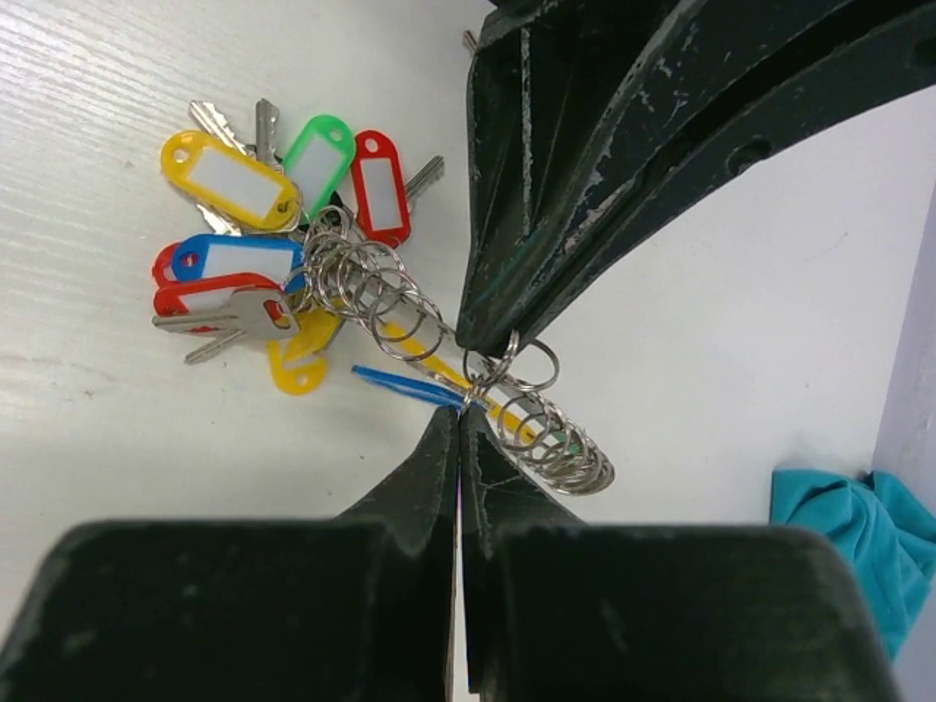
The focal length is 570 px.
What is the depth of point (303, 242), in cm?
20.4
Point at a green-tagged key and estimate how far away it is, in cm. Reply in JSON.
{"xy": [316, 161], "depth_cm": 22.4}
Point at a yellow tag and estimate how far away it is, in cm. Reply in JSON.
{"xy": [212, 171], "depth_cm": 20.3}
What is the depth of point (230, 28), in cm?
20.7
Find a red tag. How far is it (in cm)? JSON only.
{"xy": [382, 208], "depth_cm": 24.1}
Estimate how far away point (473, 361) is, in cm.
16.4
